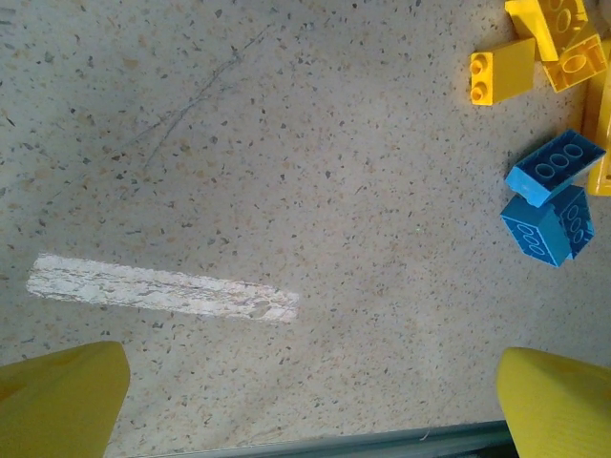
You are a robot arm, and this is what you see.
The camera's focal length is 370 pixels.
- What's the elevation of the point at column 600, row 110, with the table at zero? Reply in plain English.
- Its height is 2.4cm.
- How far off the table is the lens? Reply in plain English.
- The camera is at 17.9cm.
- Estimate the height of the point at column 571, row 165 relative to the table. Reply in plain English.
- Its height is 2.7cm.
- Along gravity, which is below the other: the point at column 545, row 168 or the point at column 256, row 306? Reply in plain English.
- It's the point at column 256, row 306.
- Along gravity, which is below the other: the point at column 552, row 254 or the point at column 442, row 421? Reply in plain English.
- It's the point at column 442, row 421.
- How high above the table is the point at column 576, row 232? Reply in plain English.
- It's 2.4cm up.
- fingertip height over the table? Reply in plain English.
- The tips are 11.4cm up.
